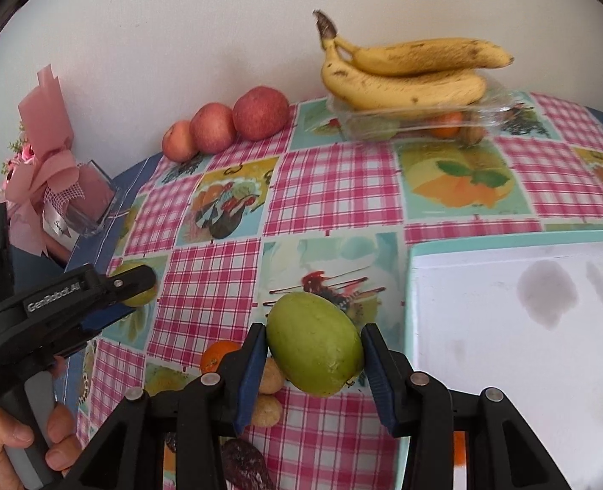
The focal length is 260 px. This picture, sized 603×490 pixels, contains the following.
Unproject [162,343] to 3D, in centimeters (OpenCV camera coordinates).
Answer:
(-13.8, 9.4, 21.7)

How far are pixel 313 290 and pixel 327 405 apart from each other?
0.085m

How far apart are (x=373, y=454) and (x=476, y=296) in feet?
0.404

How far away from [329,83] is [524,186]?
200 millimetres

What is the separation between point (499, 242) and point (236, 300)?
0.206 m

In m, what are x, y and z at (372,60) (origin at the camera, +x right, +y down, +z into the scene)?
(0.066, -0.183, 0.202)

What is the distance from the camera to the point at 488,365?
118 millimetres

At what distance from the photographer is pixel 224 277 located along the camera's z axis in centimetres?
22.9

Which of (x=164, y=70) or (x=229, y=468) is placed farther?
(x=164, y=70)

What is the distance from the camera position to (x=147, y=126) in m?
0.418

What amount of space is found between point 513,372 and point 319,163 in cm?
25.1

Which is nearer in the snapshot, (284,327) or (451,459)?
(451,459)

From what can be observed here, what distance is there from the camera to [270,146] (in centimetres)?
31.8

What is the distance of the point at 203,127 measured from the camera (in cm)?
31.8

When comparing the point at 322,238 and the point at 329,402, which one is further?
the point at 322,238

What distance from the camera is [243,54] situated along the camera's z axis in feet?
0.989

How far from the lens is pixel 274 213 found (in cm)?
24.2

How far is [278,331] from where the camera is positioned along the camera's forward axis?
4.01 inches

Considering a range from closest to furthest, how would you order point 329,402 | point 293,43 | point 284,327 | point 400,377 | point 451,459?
point 451,459, point 400,377, point 284,327, point 329,402, point 293,43

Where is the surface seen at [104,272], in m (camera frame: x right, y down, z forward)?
(-0.314, 0.037, 0.325)

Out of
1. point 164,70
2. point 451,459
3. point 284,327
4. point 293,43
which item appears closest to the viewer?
point 451,459

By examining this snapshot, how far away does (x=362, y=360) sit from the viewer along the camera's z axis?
0.095 metres
